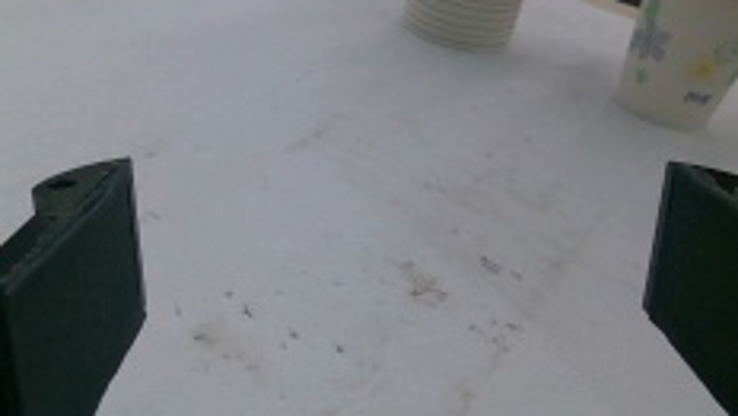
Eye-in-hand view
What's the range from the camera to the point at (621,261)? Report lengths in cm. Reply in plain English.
Roughly 27.3 cm from the viewpoint.
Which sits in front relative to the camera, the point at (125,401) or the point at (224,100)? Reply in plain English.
The point at (125,401) sits closer.
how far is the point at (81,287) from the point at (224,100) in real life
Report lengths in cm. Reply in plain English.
I'd say 24.6 cm.
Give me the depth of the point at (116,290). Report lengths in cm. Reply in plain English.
I'd estimate 9.5 cm.
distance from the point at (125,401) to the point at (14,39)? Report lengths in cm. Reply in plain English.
Best guess: 23.3 cm.
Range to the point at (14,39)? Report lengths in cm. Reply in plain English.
It's roughly 33.1 cm from the lens.
